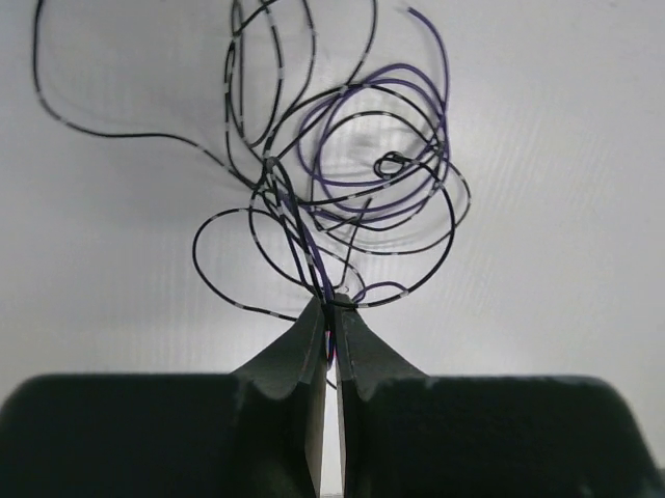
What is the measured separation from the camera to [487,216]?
0.205 m

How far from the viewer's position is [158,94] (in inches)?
6.27

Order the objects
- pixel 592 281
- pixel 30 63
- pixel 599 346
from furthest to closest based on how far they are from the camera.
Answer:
1. pixel 599 346
2. pixel 592 281
3. pixel 30 63

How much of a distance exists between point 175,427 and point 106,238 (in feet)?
0.565

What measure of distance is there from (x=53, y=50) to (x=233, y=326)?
0.137m

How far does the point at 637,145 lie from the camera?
20.2cm

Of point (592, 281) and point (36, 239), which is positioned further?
point (592, 281)

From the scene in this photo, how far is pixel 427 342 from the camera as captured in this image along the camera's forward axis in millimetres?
232

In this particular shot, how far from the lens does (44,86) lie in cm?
15.2

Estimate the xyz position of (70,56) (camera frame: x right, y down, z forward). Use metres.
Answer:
(-0.092, -0.076, 0.150)

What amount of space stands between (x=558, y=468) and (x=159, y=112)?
17.4 cm

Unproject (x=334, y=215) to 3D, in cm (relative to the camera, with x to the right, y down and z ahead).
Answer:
(0.7, -2.1, 19.0)

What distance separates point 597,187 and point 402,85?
0.125m

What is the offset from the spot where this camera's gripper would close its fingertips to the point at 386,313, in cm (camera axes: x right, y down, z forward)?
(3.8, 1.2, 7.0)

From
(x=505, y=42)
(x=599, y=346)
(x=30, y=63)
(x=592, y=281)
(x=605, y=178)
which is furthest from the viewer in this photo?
(x=599, y=346)

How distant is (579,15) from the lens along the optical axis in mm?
171

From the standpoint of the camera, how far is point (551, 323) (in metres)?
0.243

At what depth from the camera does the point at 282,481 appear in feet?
0.165

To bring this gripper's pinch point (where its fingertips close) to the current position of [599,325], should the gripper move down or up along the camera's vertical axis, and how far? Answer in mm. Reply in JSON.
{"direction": "down", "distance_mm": 24}

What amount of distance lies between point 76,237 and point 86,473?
176 millimetres

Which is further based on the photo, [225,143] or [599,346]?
[599,346]

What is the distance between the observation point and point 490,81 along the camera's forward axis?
17.7 centimetres

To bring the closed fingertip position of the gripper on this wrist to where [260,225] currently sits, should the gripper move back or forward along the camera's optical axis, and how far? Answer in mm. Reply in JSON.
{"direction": "forward", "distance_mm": 38}

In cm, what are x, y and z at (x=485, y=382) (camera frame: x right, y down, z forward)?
(1.3, 0.9, 3.1)

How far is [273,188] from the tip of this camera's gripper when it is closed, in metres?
0.062

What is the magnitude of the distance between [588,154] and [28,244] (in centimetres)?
26.9
